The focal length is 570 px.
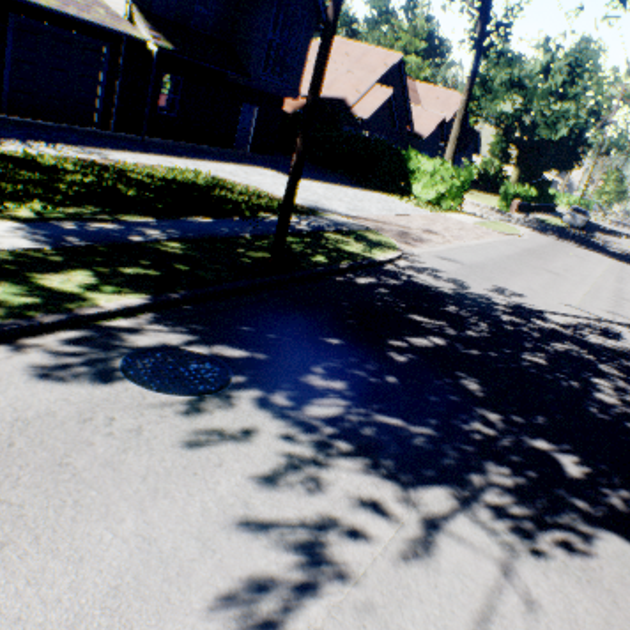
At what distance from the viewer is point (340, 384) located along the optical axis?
7.03 m

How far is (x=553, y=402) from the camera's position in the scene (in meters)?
8.07

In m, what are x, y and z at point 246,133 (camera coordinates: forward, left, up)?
(28.83, 3.14, 8.99)

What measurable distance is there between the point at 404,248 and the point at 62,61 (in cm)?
1324

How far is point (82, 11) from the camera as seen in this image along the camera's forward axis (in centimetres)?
1919

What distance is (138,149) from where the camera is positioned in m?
20.3

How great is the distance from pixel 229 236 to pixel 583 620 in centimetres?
967

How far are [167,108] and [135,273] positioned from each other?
28.3 m

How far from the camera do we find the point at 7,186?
37.6ft

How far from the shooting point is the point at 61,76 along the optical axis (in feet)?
66.9

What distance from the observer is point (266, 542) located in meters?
4.31

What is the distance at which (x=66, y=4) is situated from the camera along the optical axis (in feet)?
61.9

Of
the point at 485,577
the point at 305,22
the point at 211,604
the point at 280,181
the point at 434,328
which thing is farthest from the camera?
the point at 305,22

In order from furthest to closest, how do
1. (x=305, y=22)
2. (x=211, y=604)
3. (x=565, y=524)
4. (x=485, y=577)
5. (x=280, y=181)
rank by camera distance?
(x=305, y=22), (x=280, y=181), (x=565, y=524), (x=485, y=577), (x=211, y=604)

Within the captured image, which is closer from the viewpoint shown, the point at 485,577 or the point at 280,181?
the point at 485,577

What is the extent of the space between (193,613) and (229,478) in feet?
4.44

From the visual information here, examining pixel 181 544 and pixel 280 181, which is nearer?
pixel 181 544

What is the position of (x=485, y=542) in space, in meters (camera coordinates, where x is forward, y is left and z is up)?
(4.78, -1.51, -1.99)

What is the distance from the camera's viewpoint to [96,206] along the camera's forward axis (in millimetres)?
11835

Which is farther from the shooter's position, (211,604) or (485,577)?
(485,577)

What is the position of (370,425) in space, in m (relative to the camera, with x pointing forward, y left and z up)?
(6.25, -0.65, -1.22)

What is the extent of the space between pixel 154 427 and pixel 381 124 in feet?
115

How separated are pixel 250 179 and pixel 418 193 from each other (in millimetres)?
11585
